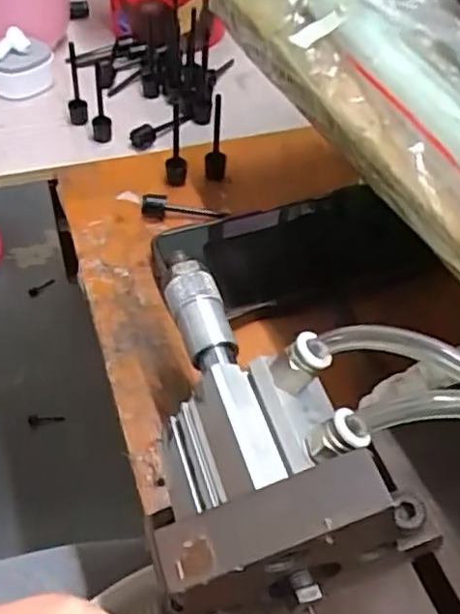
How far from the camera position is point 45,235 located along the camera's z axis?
1.432 meters

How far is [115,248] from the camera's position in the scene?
1.303ft

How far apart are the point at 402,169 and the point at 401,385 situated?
10.8cm

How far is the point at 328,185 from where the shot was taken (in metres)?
0.435

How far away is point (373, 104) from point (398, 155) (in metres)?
0.034

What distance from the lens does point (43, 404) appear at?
112.3cm

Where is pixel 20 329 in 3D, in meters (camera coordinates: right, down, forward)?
(-0.414, 0.044, 1.230)

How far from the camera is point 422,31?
0.980ft

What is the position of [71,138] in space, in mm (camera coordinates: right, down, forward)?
(-121, -128, 475)

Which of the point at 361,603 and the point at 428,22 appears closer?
the point at 361,603

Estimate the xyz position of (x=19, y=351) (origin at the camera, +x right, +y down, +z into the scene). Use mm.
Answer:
(-403, 85, 1194)

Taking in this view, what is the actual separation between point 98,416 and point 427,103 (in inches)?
37.84

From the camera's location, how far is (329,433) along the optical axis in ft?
0.680

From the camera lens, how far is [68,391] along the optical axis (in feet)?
3.728

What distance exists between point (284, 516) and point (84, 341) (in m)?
1.062

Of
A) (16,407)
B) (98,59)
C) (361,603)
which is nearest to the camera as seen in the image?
(361,603)

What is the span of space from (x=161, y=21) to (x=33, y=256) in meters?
0.902

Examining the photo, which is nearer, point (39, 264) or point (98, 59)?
point (98, 59)

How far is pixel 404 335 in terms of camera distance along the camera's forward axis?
0.670ft

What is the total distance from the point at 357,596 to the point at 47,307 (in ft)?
3.677

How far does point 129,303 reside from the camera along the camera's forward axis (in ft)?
1.213

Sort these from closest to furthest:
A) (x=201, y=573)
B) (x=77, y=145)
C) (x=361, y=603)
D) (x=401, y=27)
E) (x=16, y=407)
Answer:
(x=201, y=573) < (x=361, y=603) < (x=401, y=27) < (x=77, y=145) < (x=16, y=407)

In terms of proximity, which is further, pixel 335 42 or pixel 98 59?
pixel 98 59
